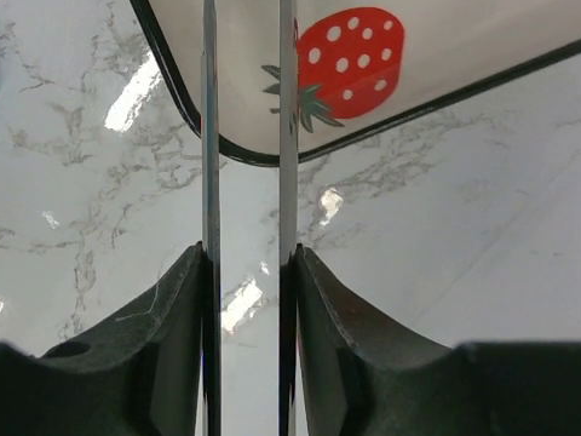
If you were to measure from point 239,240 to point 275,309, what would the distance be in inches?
1.58

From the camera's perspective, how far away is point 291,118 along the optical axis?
20.6 cm

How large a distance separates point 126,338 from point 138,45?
0.534ft

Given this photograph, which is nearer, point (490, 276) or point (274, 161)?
point (274, 161)

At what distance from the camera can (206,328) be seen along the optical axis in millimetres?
132

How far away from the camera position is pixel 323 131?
202mm

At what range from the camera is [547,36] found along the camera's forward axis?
0.666 feet

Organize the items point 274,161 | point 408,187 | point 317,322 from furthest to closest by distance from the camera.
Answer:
point 408,187, point 274,161, point 317,322

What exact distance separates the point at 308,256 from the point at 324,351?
53 millimetres

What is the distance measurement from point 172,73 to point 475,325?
0.188 meters

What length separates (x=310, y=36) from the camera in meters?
0.201

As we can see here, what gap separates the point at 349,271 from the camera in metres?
0.235

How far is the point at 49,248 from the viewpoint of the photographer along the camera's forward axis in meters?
0.228

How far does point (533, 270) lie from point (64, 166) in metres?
0.230

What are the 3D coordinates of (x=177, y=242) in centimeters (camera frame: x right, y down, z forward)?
(-5.5, 1.2, 22.9)

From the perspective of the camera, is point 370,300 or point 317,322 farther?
point 370,300

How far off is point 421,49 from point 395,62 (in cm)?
1.2

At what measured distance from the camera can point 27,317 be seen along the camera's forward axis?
0.238 metres

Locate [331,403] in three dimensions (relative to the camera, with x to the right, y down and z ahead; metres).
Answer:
(0.006, 0.030, 0.078)

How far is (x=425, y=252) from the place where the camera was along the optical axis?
233mm

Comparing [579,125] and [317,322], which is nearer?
[317,322]

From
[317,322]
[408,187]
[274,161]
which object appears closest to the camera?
[317,322]

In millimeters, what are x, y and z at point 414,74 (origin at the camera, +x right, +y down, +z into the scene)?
(53, -62, 205)
